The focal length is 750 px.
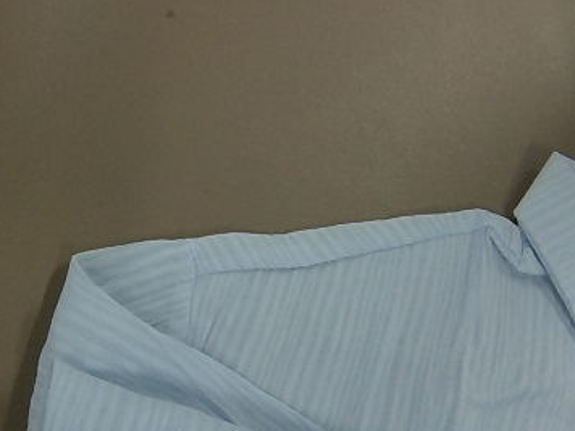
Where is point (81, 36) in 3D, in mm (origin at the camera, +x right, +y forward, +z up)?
(-86, 307, 75)

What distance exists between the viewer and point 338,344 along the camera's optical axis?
1.026 ft

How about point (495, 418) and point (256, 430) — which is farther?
point (495, 418)

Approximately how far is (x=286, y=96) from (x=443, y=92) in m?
0.079

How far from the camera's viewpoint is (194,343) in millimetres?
291

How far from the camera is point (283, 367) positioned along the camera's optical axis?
302mm

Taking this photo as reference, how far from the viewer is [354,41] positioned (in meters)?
0.354

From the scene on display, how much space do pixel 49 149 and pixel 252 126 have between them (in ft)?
0.286

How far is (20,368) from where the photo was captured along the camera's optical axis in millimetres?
265

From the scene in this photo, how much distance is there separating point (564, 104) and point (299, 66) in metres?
0.139

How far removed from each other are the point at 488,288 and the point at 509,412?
0.054 metres

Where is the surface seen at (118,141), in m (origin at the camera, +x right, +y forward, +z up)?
(-0.069, 0.301, 0.030)

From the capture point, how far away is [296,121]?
33.3cm

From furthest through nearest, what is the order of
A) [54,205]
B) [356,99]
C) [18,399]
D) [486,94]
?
[486,94], [356,99], [54,205], [18,399]

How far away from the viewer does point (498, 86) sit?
0.377m

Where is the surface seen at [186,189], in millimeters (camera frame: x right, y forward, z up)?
(-41, 307, 11)

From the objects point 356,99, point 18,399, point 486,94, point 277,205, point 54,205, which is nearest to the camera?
point 18,399

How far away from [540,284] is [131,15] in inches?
8.58

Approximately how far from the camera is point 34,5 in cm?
30.3

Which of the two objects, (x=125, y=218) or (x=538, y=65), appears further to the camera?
(x=538, y=65)

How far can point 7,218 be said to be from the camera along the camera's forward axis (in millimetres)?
277

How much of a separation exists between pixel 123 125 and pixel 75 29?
0.046 meters

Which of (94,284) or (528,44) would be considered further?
(528,44)
